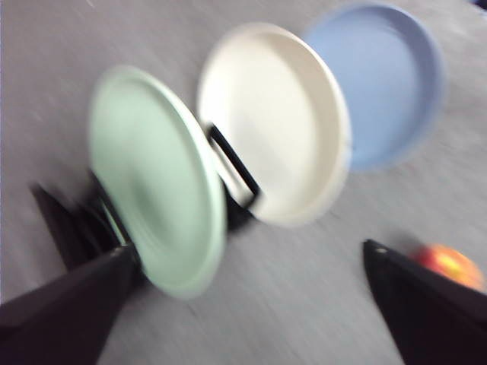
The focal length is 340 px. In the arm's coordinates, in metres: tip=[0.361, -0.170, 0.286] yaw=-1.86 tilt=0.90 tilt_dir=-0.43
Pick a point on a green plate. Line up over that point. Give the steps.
Green plate: pixel (156, 179)
Spot straight below the gripper: (205, 338)
Gap right in the picture ≈ -0.059 m
Gap up in the picture ≈ 0.121 m
Picture right, in the arm's axes = (cos(yaw), sin(yaw)) = (cos(-1.86), sin(-1.86)) = (-0.285, -0.958)
Picture up, in the arm's axes = (-sin(yaw), cos(yaw)) = (0.958, -0.285)
Move = gap right × picture right + gap up × picture up = -0.059 × (-0.285, -0.958) + 0.121 × (0.958, -0.285) = (0.133, 0.022) m
New position = tip + move = (0.361, -0.170) + (0.133, 0.022) = (0.494, -0.148) m
Length of the move = √(0.133² + 0.022²) = 0.135 m
Already lined up (within 0.02 m)? 0.135 ≥ 0.02, so no
